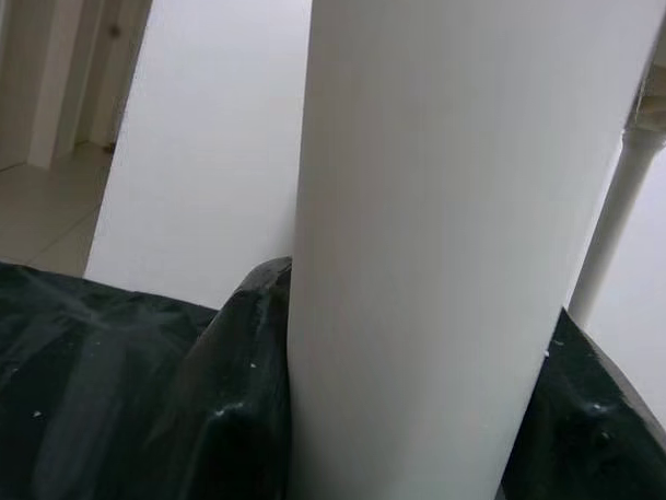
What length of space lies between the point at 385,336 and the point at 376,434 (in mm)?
14

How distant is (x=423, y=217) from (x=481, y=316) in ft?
0.046

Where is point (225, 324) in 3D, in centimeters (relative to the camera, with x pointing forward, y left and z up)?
(6.2, 1.5, -1.0)

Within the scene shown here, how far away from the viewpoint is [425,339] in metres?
0.053

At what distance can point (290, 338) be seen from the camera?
6.1cm

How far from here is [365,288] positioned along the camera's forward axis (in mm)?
54

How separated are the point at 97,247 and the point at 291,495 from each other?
22.14 inches

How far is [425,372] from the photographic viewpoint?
0.177 ft

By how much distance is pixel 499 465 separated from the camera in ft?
0.207

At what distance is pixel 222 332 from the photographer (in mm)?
60

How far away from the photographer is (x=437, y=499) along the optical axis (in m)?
0.060

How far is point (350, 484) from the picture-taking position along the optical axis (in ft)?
0.196

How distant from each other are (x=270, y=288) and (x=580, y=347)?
0.149 ft

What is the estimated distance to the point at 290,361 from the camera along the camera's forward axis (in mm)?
61

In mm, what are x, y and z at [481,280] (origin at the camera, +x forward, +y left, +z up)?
(52, -18, -4)

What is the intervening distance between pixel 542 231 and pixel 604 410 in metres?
0.023

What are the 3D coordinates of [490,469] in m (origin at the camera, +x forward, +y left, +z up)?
(0.062, -0.022, -0.031)
